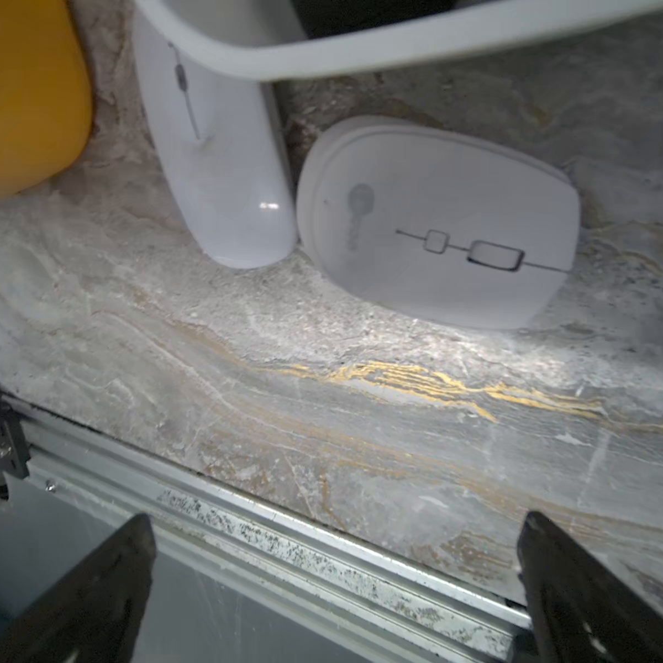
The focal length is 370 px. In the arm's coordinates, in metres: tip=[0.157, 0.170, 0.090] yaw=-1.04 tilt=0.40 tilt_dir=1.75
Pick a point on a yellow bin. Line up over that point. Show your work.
Yellow bin: at (16, 93)
Going straight down, the gripper lands at: (412, 382)
Gap right in the image ≈ -0.175 m
Gap up in the image ≈ 0.114 m
Image right, in the arm's axes = (cos(yaw), sin(yaw)) = (cos(-1.04), sin(-1.04)) = (0.506, -0.862)
Image up, in the arm's axes = (-sin(yaw), cos(yaw)) = (0.862, 0.506)
Move = gap right × image right + gap up × image up = -0.175 × (0.506, -0.862) + 0.114 × (0.862, 0.506) = (0.010, 0.209) m
Goal = tip + move = (0.157, 0.170) + (0.010, 0.209) = (0.167, 0.379) m
Distance to move = √(0.010² + 0.209²) = 0.209 m
Lined up to begin with (within 0.02 m)? 0.209 ≥ 0.02, so no
